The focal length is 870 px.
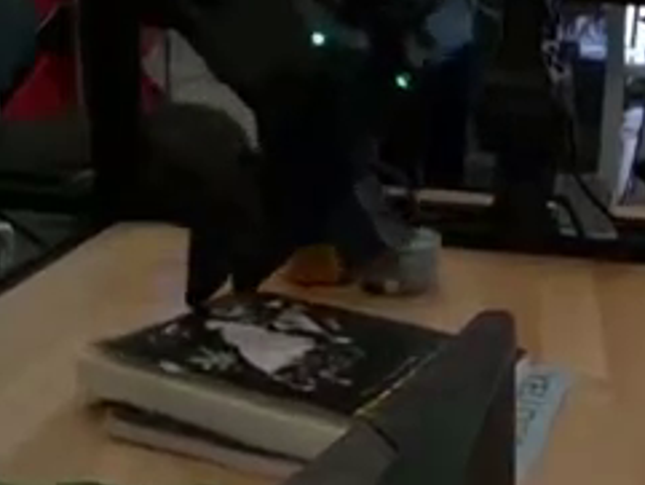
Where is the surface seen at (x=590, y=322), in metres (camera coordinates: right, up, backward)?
(0.194, -0.059, -0.618)

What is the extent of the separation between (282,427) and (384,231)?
6.38 inches

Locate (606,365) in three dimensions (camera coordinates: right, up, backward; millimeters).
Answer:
(184, -81, -551)

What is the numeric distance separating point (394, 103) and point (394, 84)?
0.015 meters

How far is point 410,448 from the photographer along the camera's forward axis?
0.071 meters

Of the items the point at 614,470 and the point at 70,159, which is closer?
the point at 614,470

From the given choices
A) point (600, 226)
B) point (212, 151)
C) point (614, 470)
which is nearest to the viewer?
point (614, 470)

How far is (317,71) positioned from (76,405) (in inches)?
8.83

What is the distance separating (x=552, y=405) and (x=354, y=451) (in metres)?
0.455

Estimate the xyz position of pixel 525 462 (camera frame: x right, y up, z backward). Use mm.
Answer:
(106, -115, -450)

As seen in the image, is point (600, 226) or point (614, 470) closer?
point (614, 470)

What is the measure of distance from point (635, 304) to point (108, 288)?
392 mm

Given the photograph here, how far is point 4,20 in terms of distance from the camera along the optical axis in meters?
1.601

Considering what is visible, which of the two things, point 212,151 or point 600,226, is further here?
point 600,226

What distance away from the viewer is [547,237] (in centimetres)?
75.8

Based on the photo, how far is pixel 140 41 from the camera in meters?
0.780

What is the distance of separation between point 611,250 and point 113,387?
444 millimetres

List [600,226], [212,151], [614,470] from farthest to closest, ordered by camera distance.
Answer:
[600,226]
[212,151]
[614,470]

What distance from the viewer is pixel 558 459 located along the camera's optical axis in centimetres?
45.2

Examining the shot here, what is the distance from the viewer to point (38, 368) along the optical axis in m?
0.560

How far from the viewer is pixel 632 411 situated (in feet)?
1.618

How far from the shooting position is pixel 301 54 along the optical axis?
458 millimetres

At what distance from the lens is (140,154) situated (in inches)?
32.14
